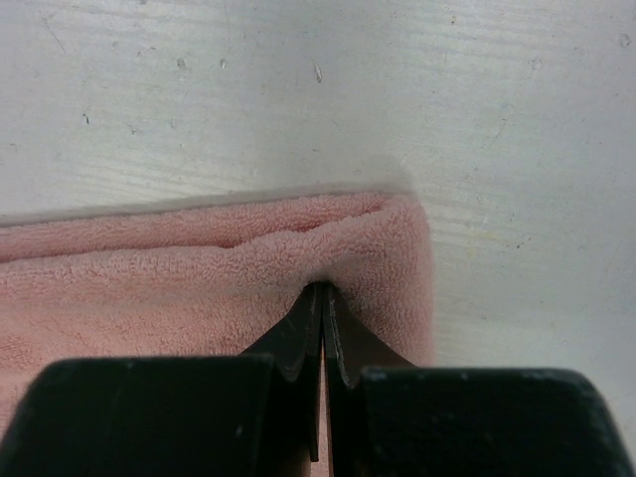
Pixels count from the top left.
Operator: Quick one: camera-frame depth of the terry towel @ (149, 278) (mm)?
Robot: 135 mm, roughly.
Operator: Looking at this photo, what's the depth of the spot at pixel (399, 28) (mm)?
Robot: The camera is 114 mm from the spot at pixel (399, 28).
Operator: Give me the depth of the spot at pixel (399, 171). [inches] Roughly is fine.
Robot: I'd say 5 in.
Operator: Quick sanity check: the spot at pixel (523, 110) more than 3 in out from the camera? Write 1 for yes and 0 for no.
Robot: 1
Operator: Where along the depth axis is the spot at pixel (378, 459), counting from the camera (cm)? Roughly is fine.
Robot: Roughly 3 cm.
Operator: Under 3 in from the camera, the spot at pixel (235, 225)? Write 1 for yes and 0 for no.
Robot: 0
